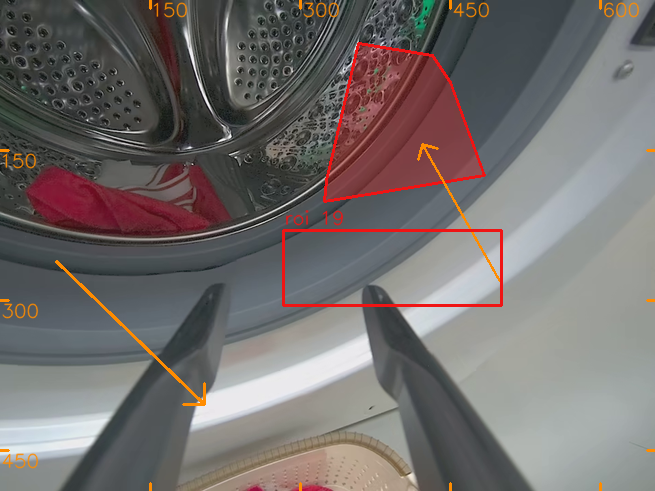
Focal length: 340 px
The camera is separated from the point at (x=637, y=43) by 140 millimetres.
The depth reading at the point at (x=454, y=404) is 68 millimetres.
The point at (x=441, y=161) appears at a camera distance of 168 millimetres.
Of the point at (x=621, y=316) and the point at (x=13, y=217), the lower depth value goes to the point at (x=13, y=217).
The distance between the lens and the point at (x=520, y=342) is 556 millimetres.
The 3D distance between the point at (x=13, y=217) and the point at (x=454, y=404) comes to 216 millimetres.
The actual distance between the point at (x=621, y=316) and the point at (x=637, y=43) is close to 664 millimetres.
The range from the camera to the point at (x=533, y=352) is 550 millimetres.
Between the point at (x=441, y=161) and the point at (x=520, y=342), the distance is 499 millimetres.
